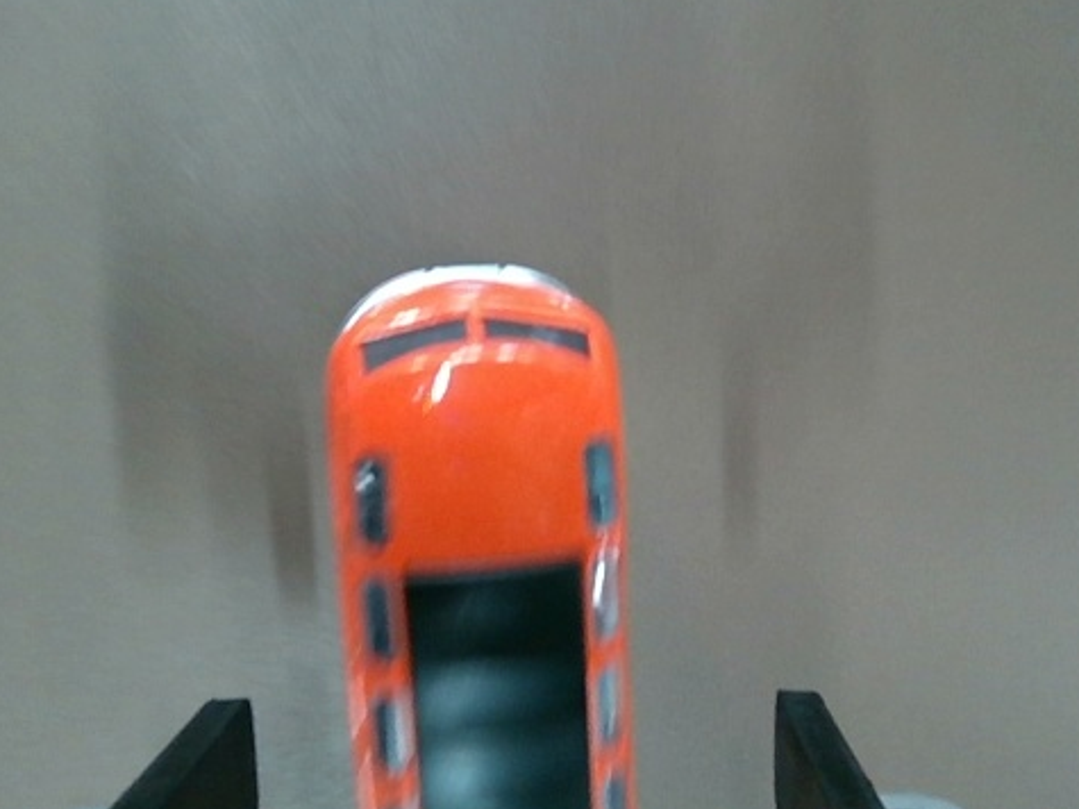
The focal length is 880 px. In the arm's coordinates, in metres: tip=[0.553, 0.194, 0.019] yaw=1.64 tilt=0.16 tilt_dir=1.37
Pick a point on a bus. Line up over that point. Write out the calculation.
Bus: pixel (473, 410)
Spot straight below the gripper: (519, 713)
Error right in the picture ≈ -0.007 m
Error up in the picture ≈ 0.061 m
Picture right, in the arm's axes = (cos(yaw), sin(yaw)) = (cos(1.64), sin(1.64)) = (-0.069, 0.998)
Picture up, in the arm's axes = (-sin(yaw), cos(yaw)) = (-0.998, -0.069)
Move = error right * picture right + error up * picture up = -0.007 * (-0.069, 0.998) + 0.061 * (-0.998, -0.069) = (-0.060, -0.011) m
Goal = tip + move = (0.553, 0.194) + (-0.060, -0.011) = (0.493, 0.183) m
Length of the move = sqrt((-0.060)^2 + (-0.011)^2) = 0.061 m
Lined up already (within 0.02 m)? 0.061 >= 0.02, so no
